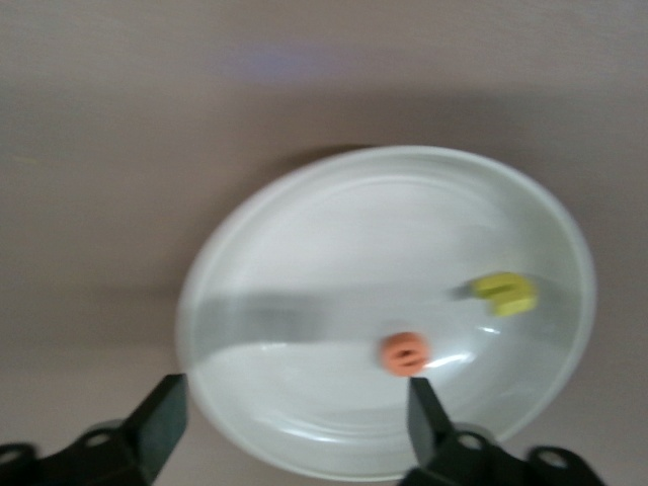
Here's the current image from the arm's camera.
**Question:** Is the plate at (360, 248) sitting left or right of the fingertips?
**Answer:** right

**Question:** if the hand moves 1 centimeter straight ahead, does it still fall short of the plate
(Y/N)
**Answer:** Y

**Question:** Up or down, in the image from the gripper's camera, to point the fingers at the plate?
**Answer:** up

